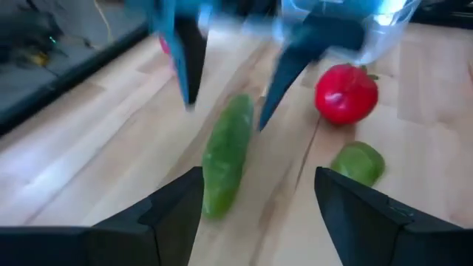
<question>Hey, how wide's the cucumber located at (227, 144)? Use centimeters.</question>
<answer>4.0 centimeters</answer>
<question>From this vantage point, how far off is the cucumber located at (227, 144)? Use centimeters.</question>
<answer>23.3 centimeters</answer>
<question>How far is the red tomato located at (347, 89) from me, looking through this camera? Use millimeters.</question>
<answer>256 millimeters</answer>
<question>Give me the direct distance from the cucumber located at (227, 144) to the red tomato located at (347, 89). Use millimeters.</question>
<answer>143 millimeters</answer>
